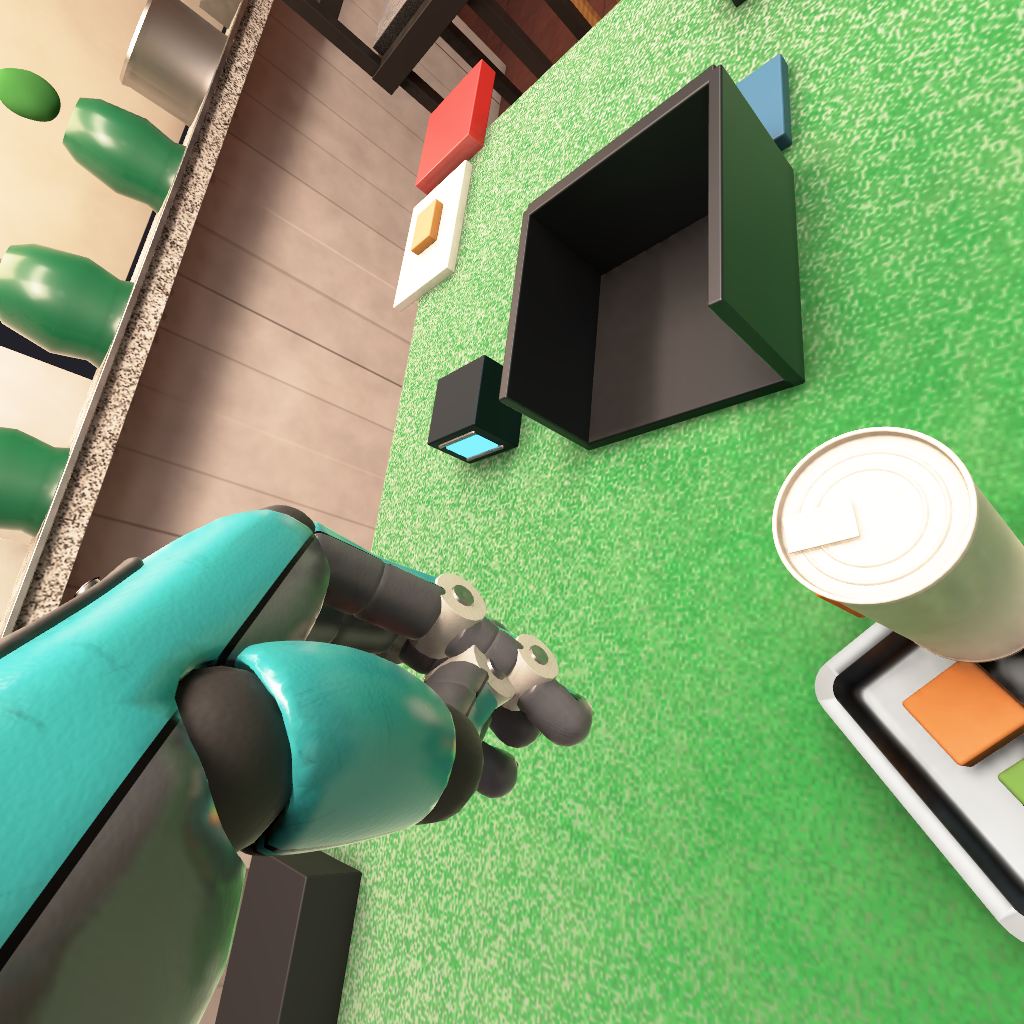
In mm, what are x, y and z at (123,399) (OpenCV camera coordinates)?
(-869, -252, 1356)

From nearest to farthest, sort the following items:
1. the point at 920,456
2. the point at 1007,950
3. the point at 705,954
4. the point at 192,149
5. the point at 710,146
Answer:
the point at 920,456 → the point at 1007,950 → the point at 705,954 → the point at 710,146 → the point at 192,149

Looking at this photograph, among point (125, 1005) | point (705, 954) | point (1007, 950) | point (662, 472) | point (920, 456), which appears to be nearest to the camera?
point (125, 1005)

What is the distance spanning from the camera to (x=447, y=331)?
2.675ft

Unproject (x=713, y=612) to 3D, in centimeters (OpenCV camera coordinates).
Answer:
(13.5, 6.7, 40.6)

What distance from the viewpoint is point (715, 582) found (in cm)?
41.2

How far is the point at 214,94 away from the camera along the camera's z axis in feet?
5.338

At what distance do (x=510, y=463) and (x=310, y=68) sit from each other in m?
2.254

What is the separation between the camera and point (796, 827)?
332 mm

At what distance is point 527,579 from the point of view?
55.1cm

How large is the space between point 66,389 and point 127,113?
85.0cm

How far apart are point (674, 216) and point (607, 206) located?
57 millimetres

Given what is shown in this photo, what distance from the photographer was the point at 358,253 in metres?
2.143

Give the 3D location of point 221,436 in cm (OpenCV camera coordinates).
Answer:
(-82.1, -21.3, 171.4)

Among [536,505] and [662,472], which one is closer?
[662,472]

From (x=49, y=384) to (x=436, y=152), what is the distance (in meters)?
1.676

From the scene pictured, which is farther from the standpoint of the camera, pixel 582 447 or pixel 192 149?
pixel 192 149

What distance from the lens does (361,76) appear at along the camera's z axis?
229.0 centimetres

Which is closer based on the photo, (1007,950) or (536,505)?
(1007,950)

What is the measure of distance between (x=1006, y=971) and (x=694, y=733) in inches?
6.71

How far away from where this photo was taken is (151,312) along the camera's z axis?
1.427m

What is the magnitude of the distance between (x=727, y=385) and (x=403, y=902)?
0.519m

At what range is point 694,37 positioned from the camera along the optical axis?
61.1 cm
